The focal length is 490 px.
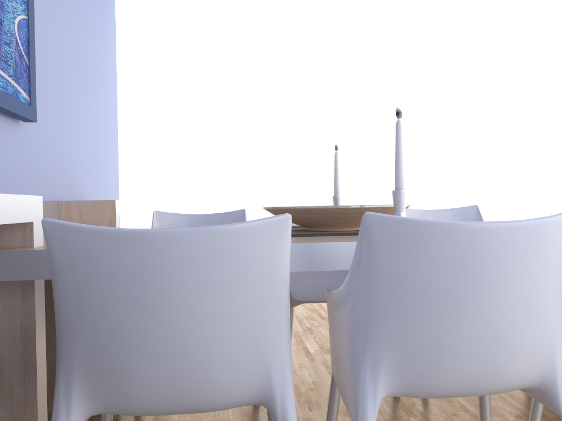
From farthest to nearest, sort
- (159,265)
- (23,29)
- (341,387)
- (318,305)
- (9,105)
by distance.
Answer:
(318,305) → (23,29) → (9,105) → (341,387) → (159,265)

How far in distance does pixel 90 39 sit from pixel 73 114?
27.9 inches

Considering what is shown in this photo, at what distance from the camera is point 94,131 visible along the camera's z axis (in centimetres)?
334

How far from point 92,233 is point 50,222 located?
85mm

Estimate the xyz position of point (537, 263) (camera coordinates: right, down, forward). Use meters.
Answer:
(0.48, 0.10, 0.91)

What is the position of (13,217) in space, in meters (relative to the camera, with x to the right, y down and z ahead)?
(-0.56, 0.01, 1.03)

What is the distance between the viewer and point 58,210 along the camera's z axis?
1.93m

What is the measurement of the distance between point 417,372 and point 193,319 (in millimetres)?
444

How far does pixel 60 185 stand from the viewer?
265 centimetres

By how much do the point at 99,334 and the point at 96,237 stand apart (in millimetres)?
177

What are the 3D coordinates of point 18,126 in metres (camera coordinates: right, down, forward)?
(-1.15, -0.37, 2.14)

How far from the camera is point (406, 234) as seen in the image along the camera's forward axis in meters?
0.89

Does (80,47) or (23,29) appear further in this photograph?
(80,47)

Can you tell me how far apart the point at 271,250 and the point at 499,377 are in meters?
0.52

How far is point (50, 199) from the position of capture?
250 centimetres

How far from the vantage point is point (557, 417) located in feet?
5.92

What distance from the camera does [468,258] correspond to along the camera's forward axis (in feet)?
2.88

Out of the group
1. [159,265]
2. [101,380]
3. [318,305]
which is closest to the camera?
[159,265]

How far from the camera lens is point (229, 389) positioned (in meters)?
0.90

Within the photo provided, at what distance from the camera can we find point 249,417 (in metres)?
1.86

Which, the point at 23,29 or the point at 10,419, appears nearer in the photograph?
the point at 10,419

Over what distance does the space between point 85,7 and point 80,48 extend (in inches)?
13.2

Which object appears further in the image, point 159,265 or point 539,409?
point 539,409
